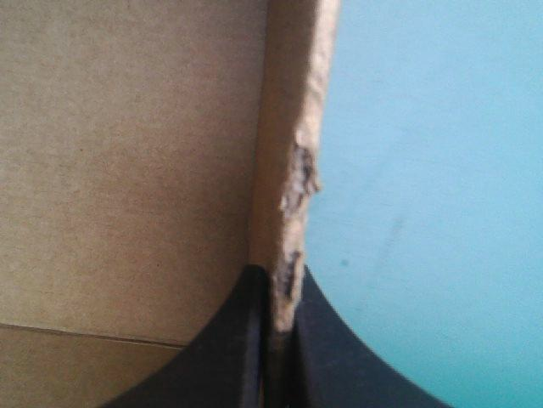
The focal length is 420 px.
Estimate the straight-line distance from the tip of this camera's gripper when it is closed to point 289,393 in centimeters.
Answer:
3.1

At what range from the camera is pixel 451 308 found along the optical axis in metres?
0.260

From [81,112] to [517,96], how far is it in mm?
237

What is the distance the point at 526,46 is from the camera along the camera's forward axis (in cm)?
24.4

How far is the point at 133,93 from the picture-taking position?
185 mm

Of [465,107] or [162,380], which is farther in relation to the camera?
[465,107]

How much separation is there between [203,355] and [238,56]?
139mm

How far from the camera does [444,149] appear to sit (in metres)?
0.248

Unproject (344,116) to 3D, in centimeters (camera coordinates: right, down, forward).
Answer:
(4.2, -3.9, 23.8)

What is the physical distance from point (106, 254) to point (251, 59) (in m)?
0.112

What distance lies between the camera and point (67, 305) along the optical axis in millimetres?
201

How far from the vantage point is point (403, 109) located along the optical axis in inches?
9.51

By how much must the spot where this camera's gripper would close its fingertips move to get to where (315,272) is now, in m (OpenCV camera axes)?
(0.025, 0.020, 0.127)

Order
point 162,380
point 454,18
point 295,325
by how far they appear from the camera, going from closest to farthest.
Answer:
point 162,380 → point 295,325 → point 454,18

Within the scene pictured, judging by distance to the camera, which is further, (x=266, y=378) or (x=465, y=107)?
(x=465, y=107)

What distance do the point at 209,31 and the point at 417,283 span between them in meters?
0.187

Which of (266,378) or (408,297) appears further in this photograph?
(408,297)

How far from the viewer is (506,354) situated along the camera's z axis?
26.8 centimetres

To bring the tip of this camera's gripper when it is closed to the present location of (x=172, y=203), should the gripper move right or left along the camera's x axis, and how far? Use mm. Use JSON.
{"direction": "left", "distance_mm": 47}

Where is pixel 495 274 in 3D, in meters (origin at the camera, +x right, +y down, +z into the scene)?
(0.139, 0.056, 0.262)

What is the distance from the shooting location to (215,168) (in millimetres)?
191

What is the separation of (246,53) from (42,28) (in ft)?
0.285

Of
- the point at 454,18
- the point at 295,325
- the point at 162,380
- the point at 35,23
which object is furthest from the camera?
the point at 454,18

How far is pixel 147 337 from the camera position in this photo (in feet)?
0.667

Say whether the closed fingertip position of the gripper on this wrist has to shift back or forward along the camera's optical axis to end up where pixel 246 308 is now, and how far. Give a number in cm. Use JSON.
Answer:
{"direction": "back", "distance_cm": 3.1}

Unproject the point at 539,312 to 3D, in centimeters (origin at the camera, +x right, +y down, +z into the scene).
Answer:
(16.9, 8.1, 26.7)

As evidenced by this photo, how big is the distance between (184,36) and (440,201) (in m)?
0.172
